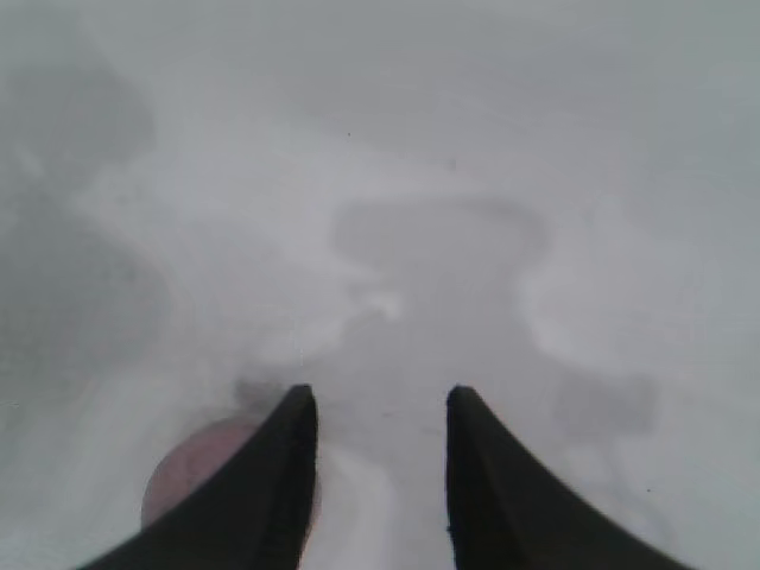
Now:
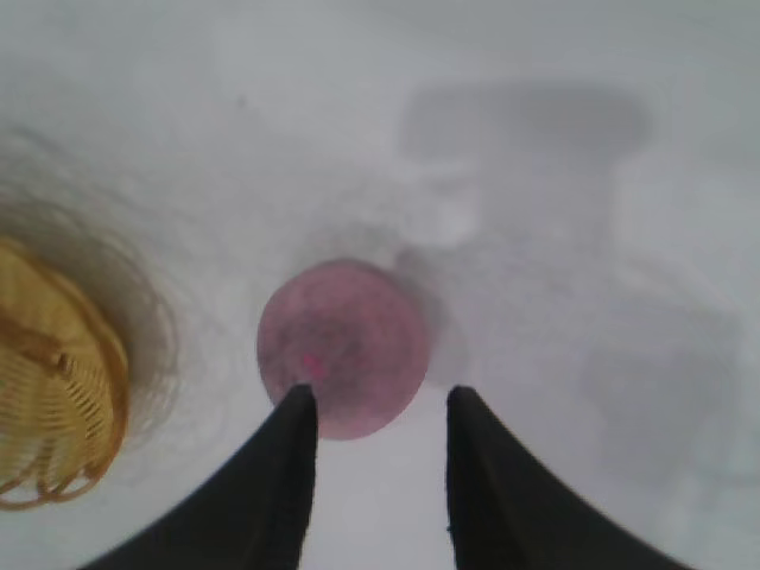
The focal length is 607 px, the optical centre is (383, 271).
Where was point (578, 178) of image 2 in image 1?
[436, 329]
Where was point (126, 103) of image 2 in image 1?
[15, 284]
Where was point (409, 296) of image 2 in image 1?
hidden
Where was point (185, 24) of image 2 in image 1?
[75, 210]
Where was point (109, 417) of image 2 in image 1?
out of view
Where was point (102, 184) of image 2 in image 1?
out of view
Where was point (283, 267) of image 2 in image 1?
[172, 431]
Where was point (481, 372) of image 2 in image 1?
[369, 517]
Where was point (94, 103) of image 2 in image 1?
out of view
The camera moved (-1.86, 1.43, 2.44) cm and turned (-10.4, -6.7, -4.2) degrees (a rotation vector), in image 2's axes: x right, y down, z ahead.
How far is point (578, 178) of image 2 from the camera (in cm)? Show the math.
Match in image 1: (436, 329)
Lens distortion: small
Corrected for the turn = (436, 329) rotated by (10.4, 6.7, 4.2) degrees = (508, 225)
Shift in x = 508 - 578 = -70 px
Pixels from centre = 508 - 383 = 125 px
Depth = (focal length * move right - pixels from centre * move ahead) / shift = (607 * (-1.86) - 125 * 2.44) / (-70) = (-1129.02 - 305) / (-70) = -1434.02 / (-70) = 20.5 cm
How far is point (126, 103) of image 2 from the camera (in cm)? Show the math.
Match in image 1: (15, 284)
Lens distortion: small
Corrected for the turn = (15, 284) rotated by (10.4, 6.7, 4.2) degrees = (105, 152)
Shift in y = 152 - 103 = 49 px
Pixels from centre = 152 - 271 = -119 px
Depth = (focal length * move down - pixels from centre * move ahead) / shift = (607 * 1.43 - (-119) * 2.44) / 49 = (868.01 - (-290.36)) / 49 = 1158.37 / 49 = 23.6 cm
